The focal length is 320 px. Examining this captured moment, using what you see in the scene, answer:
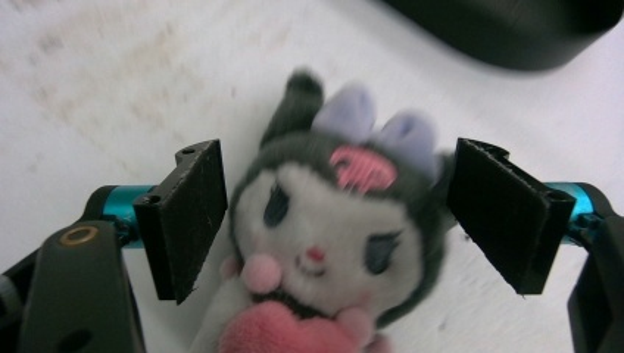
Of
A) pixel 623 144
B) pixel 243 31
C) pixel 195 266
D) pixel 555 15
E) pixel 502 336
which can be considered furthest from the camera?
pixel 555 15

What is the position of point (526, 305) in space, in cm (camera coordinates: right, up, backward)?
(9.3, -5.6, -13.8)

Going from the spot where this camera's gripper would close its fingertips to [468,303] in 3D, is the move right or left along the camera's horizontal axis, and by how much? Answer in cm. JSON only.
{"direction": "right", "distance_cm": 5.7}

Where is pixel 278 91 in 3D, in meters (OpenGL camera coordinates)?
(-0.016, 0.041, -0.154)

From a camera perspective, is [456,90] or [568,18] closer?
[456,90]

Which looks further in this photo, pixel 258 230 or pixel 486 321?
pixel 486 321

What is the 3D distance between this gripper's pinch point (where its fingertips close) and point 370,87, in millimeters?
78

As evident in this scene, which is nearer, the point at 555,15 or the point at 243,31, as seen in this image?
the point at 243,31

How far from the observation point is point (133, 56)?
0.482ft

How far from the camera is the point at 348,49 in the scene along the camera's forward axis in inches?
6.80

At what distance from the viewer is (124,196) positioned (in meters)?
0.080

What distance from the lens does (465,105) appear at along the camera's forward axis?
175mm

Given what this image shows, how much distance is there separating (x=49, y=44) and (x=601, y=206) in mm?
208

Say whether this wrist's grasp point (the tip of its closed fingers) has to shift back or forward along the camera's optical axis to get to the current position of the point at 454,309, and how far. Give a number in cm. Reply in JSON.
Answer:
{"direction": "forward", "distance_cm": 1.9}

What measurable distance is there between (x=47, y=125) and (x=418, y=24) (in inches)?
7.56

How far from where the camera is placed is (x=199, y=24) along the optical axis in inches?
6.32

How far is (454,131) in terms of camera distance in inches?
6.54

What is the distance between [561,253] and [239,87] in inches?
6.76

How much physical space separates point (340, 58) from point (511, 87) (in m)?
0.104

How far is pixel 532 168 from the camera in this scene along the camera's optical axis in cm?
16.7

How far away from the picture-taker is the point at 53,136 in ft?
0.418

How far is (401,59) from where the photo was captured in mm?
178

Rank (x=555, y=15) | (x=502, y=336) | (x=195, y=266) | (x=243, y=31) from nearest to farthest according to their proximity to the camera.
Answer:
1. (x=195, y=266)
2. (x=502, y=336)
3. (x=243, y=31)
4. (x=555, y=15)

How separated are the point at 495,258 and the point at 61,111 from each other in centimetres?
16.6

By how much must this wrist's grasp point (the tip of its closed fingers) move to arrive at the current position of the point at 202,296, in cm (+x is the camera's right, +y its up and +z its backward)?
(-4.9, -3.7, -0.4)

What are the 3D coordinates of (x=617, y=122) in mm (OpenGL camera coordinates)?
(185, 32, -192)

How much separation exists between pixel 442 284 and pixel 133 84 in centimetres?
16.0
